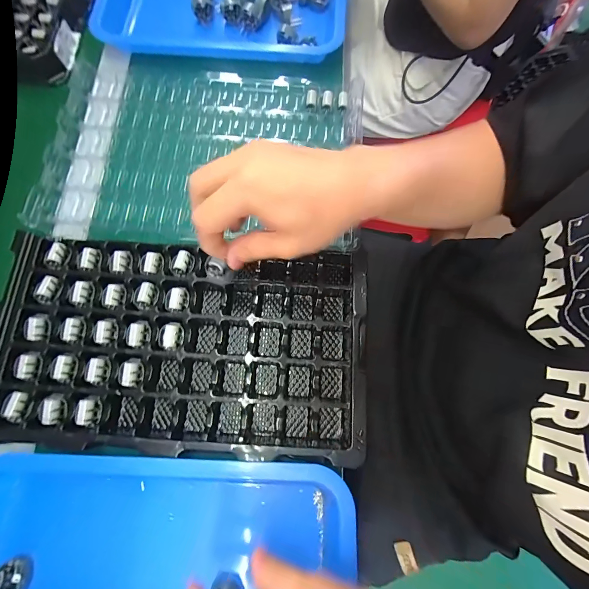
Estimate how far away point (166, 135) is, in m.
0.351
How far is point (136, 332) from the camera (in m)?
0.294
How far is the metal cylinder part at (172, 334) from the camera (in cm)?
30.6
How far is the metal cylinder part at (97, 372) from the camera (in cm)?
29.0
